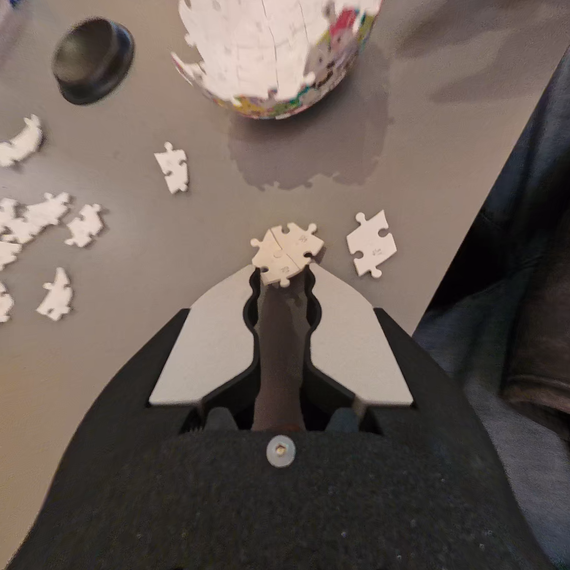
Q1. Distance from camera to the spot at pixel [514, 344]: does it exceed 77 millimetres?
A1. Yes

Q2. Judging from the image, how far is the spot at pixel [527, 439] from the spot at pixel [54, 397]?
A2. 351 millimetres

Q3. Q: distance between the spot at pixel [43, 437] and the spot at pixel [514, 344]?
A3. 364 millimetres

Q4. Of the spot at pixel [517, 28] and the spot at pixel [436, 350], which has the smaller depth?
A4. The spot at pixel [517, 28]

